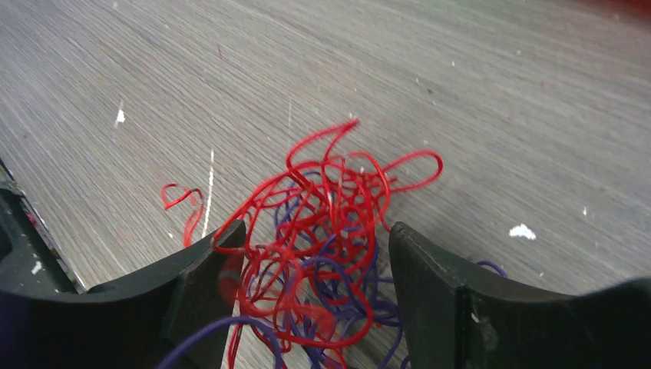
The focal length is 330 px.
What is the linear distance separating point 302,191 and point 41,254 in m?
0.209

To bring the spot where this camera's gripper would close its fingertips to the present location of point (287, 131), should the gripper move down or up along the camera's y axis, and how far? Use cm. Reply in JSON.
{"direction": "up", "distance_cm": 5.4}

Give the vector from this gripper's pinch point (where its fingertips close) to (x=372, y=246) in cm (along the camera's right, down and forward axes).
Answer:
(2.8, 1.0, 1.3)

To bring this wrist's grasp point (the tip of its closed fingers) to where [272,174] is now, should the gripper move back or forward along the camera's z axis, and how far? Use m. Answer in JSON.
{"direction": "forward", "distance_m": 0.051}

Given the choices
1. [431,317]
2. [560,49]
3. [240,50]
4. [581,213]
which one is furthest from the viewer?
[240,50]

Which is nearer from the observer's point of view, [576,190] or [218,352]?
[218,352]

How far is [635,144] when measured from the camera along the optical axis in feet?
0.485

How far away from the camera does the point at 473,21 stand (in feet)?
0.616

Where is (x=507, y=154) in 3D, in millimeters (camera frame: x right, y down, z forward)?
(92, -17, 163)

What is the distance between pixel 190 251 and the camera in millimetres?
104

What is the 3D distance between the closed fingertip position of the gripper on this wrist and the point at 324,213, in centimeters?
2.3

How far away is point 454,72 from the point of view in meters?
0.183

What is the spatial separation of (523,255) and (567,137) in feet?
0.200

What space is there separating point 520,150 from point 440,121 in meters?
0.042

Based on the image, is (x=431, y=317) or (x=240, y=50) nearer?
(x=431, y=317)

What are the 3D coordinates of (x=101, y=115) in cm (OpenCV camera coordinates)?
(-17.6, -5.8, 26.4)

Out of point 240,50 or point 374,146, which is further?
point 240,50

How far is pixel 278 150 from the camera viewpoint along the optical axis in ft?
0.670

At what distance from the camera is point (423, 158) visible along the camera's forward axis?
6.91 inches

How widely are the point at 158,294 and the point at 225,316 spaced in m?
0.054

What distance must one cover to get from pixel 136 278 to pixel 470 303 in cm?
7.9

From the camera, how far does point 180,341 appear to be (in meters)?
0.083

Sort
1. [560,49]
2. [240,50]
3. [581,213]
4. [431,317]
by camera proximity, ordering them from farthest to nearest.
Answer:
[240,50], [560,49], [581,213], [431,317]

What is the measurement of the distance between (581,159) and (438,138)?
0.064 m

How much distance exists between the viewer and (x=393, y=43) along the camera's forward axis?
20.0 cm

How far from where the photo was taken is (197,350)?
0.094 m

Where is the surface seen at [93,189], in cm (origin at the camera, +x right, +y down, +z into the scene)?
(-17.0, 0.1, 24.5)
